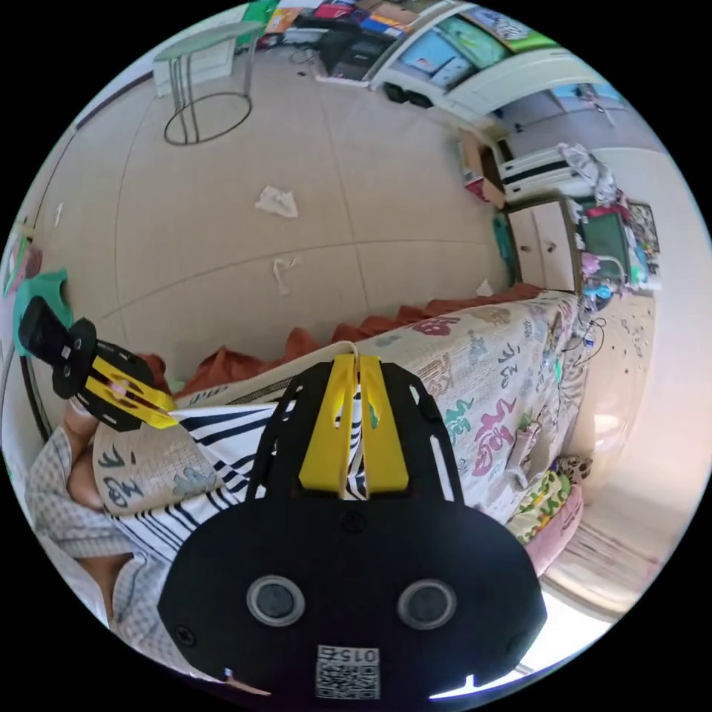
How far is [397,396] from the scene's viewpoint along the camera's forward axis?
0.292 feet

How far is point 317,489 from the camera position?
0.058m

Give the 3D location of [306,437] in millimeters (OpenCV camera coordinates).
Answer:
(-19, 28, 72)

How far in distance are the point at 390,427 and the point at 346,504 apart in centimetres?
3.5

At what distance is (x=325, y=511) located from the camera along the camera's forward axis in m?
0.046

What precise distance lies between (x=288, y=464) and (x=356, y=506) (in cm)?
2.8

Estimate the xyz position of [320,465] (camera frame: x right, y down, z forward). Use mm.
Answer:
(-12, 34, 64)

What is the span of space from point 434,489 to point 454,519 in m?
0.013

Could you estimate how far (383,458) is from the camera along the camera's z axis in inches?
2.58

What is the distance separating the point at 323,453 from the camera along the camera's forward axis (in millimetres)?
67

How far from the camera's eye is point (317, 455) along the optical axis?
0.067 meters

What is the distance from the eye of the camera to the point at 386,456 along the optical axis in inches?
2.61

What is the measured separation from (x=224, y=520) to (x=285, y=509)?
0.019m

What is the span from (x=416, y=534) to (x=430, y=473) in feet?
0.074

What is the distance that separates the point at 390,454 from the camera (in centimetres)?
6.7

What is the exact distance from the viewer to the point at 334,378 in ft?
0.328

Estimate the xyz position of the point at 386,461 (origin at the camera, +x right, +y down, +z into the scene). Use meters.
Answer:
(0.010, 0.033, 0.065)
